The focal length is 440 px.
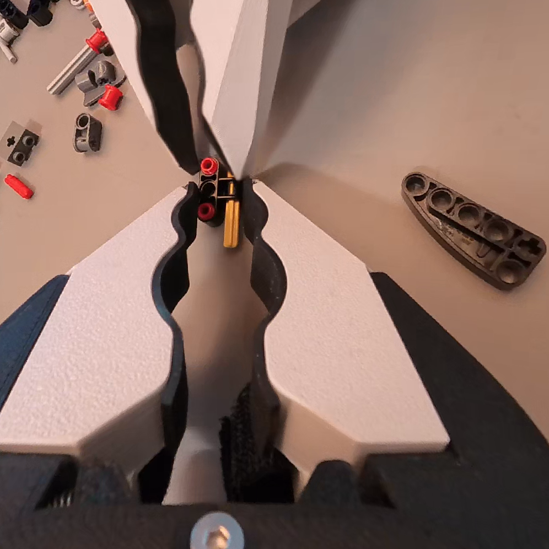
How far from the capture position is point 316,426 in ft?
0.227

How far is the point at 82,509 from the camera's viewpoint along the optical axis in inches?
2.06

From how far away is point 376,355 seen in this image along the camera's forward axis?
3.17 inches

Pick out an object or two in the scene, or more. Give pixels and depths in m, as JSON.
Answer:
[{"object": "small black lego connector", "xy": [210, 191], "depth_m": 0.152}, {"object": "dark curved beam", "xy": [473, 241], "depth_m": 0.130}, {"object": "yellow axle", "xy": [231, 223], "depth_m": 0.145}]

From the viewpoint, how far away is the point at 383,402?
7.3 centimetres

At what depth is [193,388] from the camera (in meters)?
0.148

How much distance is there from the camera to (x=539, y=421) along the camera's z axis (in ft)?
0.409

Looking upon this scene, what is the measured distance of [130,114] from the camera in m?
0.168

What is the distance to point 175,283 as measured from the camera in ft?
0.334
